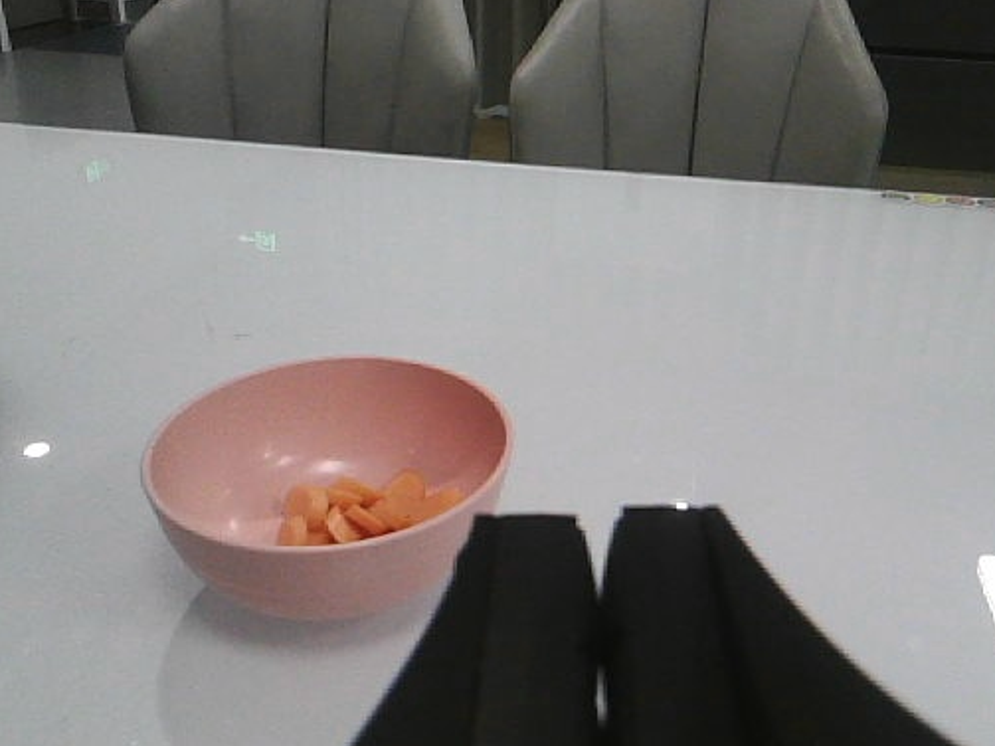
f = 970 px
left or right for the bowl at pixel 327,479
left

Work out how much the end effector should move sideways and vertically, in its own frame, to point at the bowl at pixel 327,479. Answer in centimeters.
left 11.1 cm, down 14.0 cm

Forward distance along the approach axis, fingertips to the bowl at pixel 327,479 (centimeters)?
~26.7 cm

